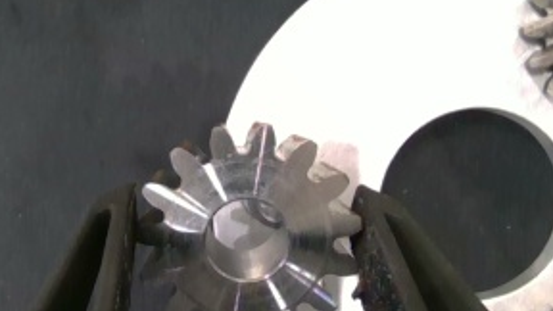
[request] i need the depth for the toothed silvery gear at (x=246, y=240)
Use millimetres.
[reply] Roughly 114 mm
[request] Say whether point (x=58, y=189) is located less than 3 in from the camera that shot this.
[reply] No
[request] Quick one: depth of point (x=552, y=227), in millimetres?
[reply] Roughly 179 mm
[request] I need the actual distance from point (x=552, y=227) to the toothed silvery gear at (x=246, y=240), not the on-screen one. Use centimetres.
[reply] Roughly 10.3 cm
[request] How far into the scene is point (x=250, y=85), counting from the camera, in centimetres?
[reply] Roughly 16.4 cm
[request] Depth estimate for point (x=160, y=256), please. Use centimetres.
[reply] Roughly 11.7 cm
